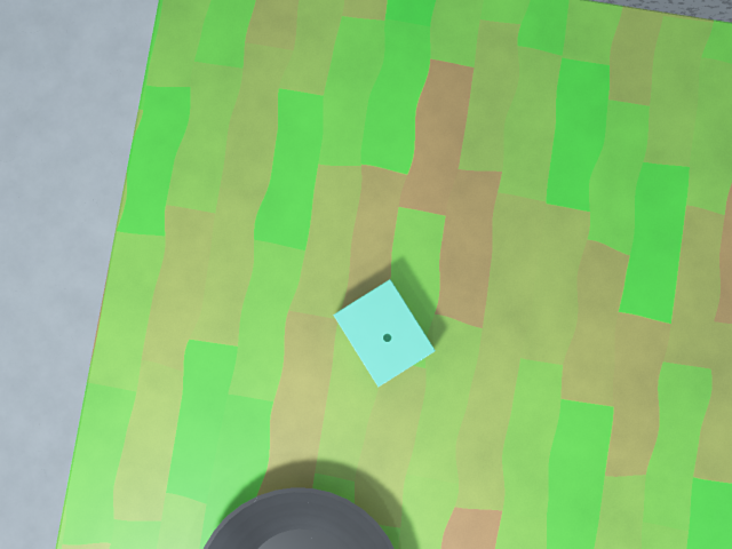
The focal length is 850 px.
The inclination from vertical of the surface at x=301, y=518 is 60 degrees.
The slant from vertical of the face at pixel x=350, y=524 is 53 degrees.
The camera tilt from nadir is 5 degrees.
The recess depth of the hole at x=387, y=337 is 0.6 centimetres.
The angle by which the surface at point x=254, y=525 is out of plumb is 54 degrees.
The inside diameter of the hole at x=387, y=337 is 0.6 centimetres.
